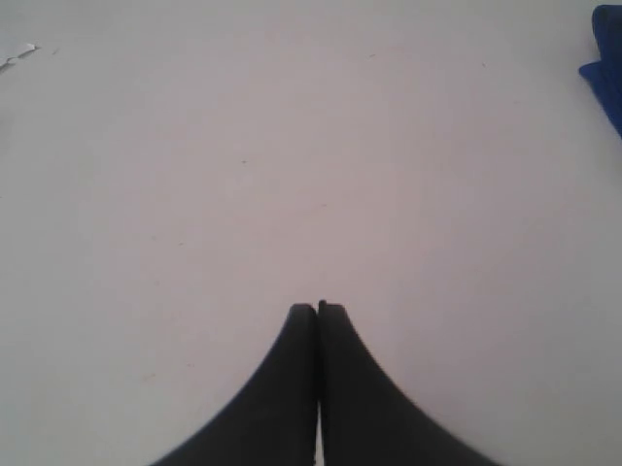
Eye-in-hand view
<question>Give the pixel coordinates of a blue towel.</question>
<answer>(607,68)</answer>
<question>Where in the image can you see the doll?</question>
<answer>not found</answer>
